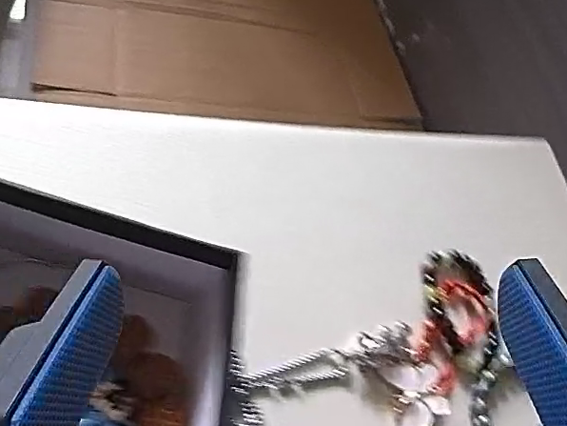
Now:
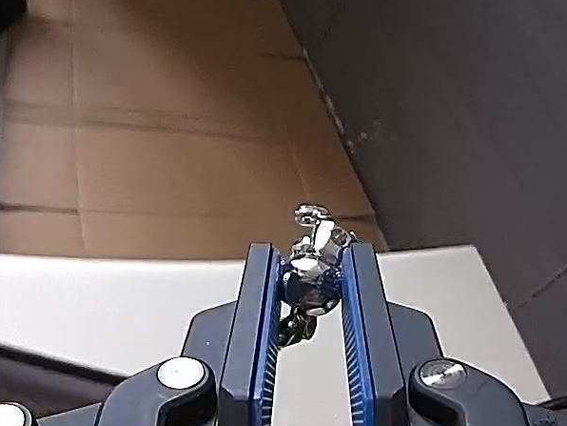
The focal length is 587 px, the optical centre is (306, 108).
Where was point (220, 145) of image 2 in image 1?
[266, 36]
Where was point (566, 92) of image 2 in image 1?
out of view
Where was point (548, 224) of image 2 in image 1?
out of view
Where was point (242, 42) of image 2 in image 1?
out of view
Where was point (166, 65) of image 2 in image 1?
out of view
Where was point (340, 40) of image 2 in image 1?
out of view
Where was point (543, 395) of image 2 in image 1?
out of view
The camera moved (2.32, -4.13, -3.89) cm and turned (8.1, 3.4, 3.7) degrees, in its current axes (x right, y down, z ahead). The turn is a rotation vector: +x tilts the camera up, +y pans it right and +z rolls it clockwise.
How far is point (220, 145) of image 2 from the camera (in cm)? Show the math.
Match in image 1: (266, 36)
Lens distortion: small
With the camera's turn undone = (266, 36) rotated by (-8.1, -3.4, -3.7) degrees = (229, 123)
Parallax in y = 123 - 145 = -22 px
Pixels from centre = 123 - 108 = 15 px
Depth = (focal length × move down - pixels from centre × move ahead) / parallax = (587 × (-4.13) - 15 × (-3.89)) / (-22) = (-2424.31 - (-58.35)) / (-22) = -2365.96 / (-22) = 107.5 cm
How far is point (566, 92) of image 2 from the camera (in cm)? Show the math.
Match in image 1: out of view, so can't triangulate
Depth by eye ≈ 80.1 cm
